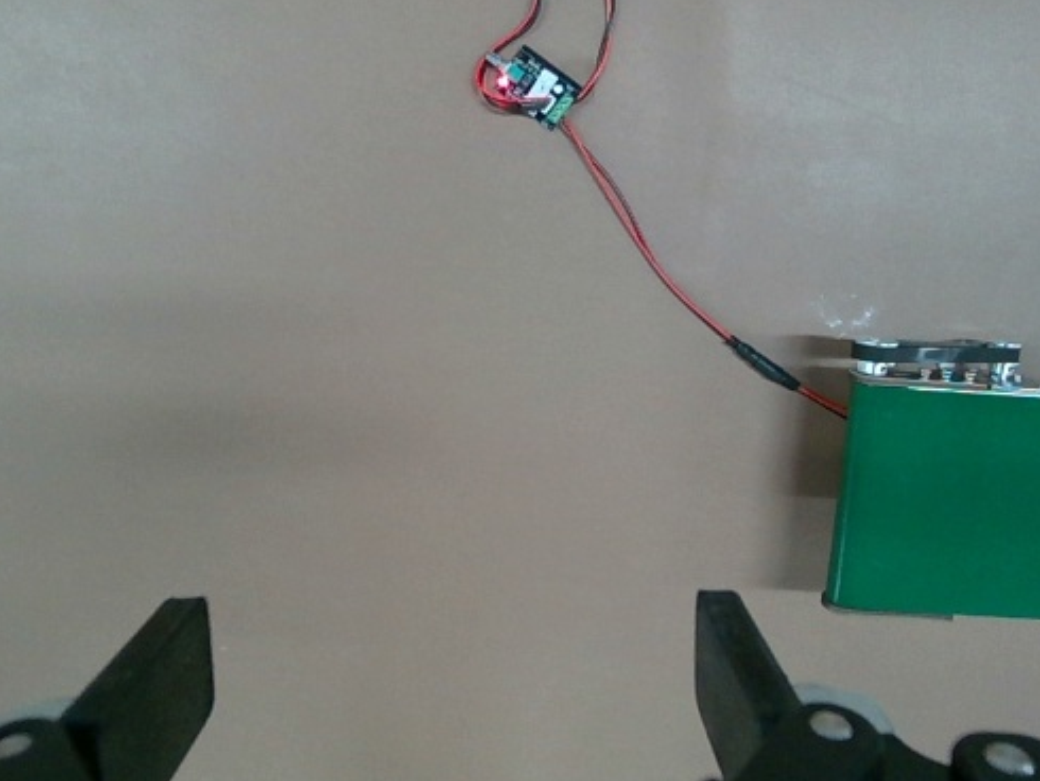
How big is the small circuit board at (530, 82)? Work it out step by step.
Real size ≈ 5.2 cm
Opposite edges: (505, 64), (568, 111)
Size in pixels = sqrt((568 - 505)^2 + (111 - 64)^2) = 79 px
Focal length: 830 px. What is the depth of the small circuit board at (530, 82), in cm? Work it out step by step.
Distance = focal length * real size / size in pixels = 830 * 5.2 / 79 = 54.6 cm
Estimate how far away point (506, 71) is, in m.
0.543
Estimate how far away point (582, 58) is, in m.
0.552
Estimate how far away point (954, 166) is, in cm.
56.3
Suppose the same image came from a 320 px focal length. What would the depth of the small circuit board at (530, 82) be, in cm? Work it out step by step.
Distance = focal length * real size / size in pixels = 320 * 5.2 / 79 = 21.1 cm
